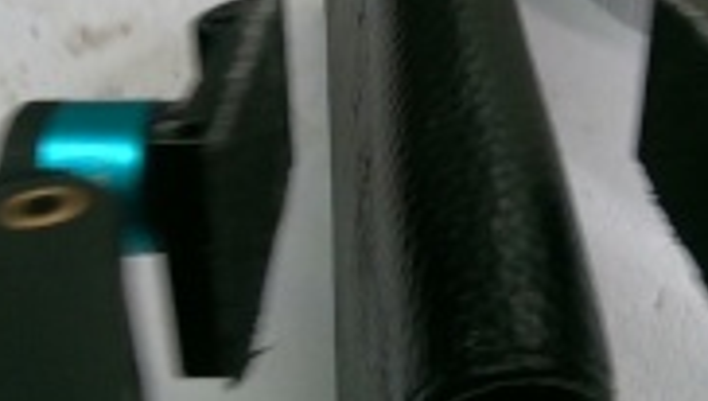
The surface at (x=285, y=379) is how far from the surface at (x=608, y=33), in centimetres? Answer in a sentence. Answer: Measured point to point, the surface at (x=608, y=33) and the surface at (x=285, y=379) are 13.8 centimetres apart.
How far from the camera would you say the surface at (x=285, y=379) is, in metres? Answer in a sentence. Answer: Looking through the camera, the surface at (x=285, y=379) is about 0.189 metres away.
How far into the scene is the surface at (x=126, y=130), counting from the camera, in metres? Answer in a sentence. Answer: The depth of the surface at (x=126, y=130) is 0.086 metres.
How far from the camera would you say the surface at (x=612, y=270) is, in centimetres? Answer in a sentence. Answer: The surface at (x=612, y=270) has a depth from the camera of 19.5 centimetres.
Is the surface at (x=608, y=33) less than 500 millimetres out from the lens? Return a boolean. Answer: true
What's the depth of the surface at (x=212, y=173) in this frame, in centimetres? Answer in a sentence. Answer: The z-distance from the camera to the surface at (x=212, y=173) is 8.2 centimetres.
